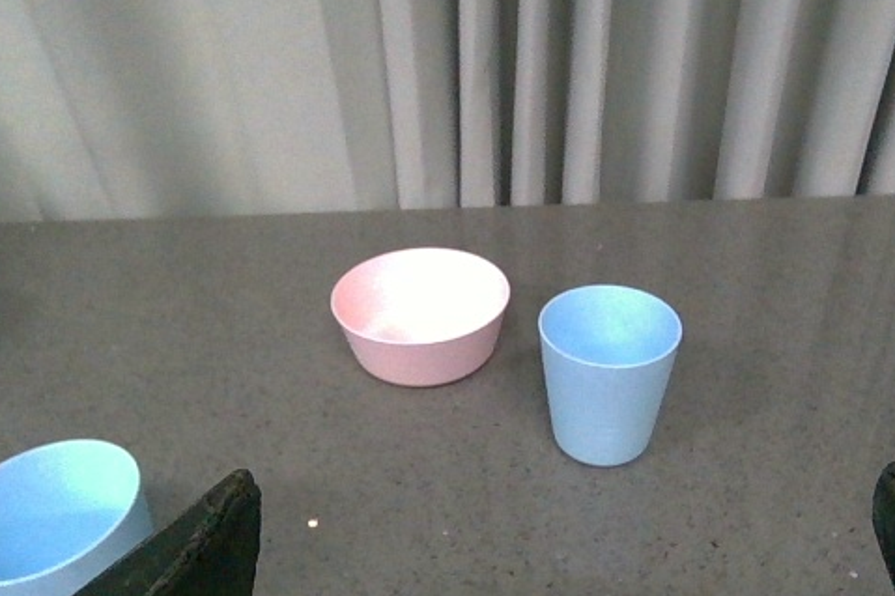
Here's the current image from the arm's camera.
The along-axis distance from the fingertips to the cup seen at (608,335) works out to 0.307 metres.
The horizontal offset in the image from the tool tip to the cup seen at (608,335) is 0.054 metres right.
